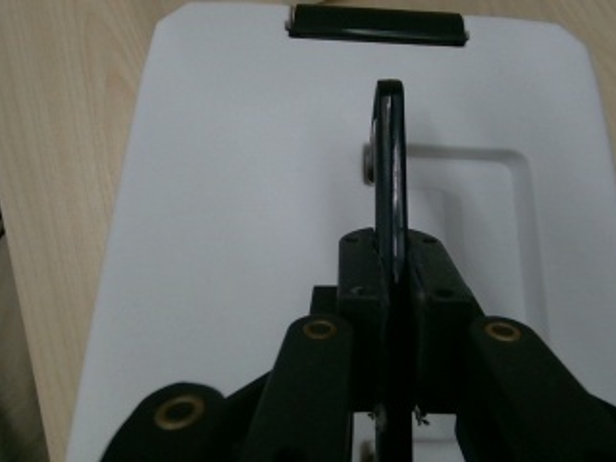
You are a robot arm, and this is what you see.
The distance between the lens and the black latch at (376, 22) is 17 centimetres.
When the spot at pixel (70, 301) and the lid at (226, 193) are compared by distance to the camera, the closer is the lid at (226, 193).
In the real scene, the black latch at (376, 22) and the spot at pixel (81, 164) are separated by 16 centimetres, point to point.
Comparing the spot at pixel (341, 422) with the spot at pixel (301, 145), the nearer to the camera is the spot at pixel (341, 422).
